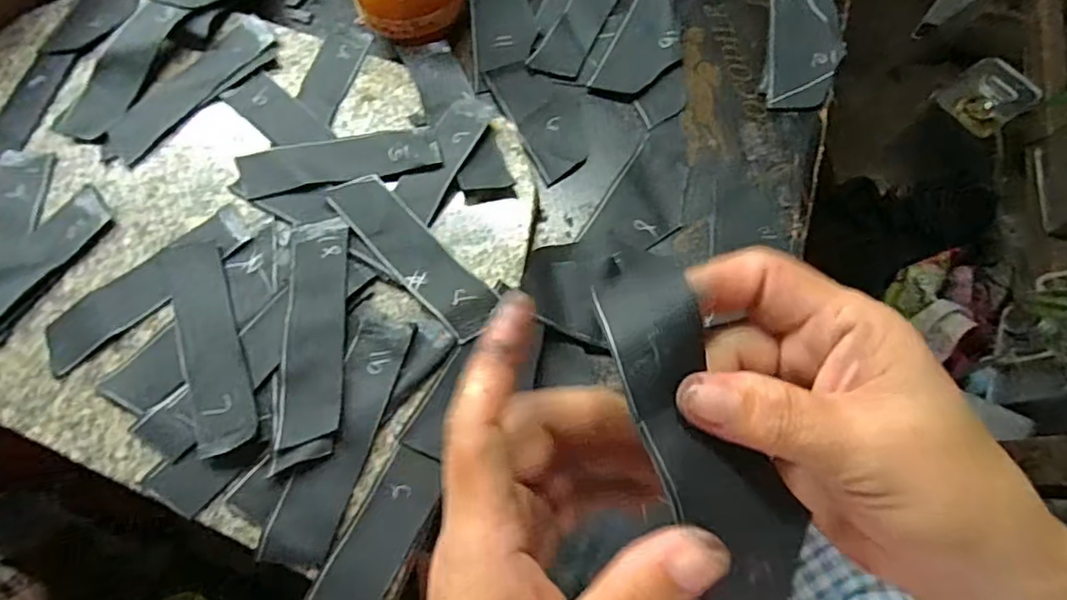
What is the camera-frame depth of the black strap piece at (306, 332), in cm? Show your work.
Opposite edges: (324, 221), (302, 463)
Physical size across the view ≈ 12.2 cm
Apparent size = √((324 - 302)² + (463 - 221)²) = 243 px
Focal length ≈ 610 px
Depth = focal length × physical size / apparent size = 610 × 12.2 / 243 = 30.6 cm
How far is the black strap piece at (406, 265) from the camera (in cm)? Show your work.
Opposite edges: (343, 184), (484, 325)
Physical size across the view ≈ 10.7 cm
Apparent size = √((484 - 343)² + (325 - 184)²) = 199 px
Depth = focal length × physical size / apparent size = 610 × 10.7 / 199 = 32.8 cm
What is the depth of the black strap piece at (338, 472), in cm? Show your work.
Opposite edges: (389, 323), (283, 565)
Physical size across the view ≈ 12.6 cm
Apparent size = √((389 - 283)² + (565 - 323)²) = 264 px
Depth = focal length × physical size / apparent size = 610 × 12.6 / 264 = 29.1 cm
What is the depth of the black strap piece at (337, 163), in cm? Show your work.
Opposite edges: (238, 178), (438, 145)
Physical size across the view ≈ 11.7 cm
Apparent size = √((438 - 238)² + (178 - 145)²) = 203 px
Depth = focal length × physical size / apparent size = 610 × 11.7 / 203 = 35.2 cm
